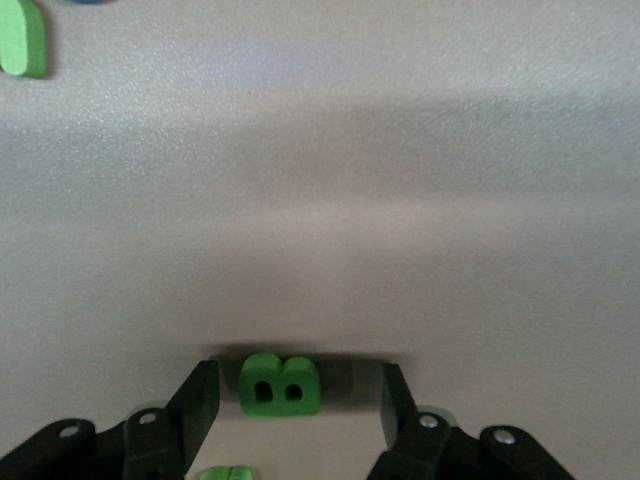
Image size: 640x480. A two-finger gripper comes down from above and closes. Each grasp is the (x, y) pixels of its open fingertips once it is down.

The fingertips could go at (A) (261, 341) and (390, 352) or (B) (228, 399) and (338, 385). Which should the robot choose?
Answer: B

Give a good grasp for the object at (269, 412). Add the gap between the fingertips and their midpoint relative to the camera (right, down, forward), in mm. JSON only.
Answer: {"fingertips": [[277, 329], [284, 426]], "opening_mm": 45, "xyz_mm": [-17, 54, 152]}

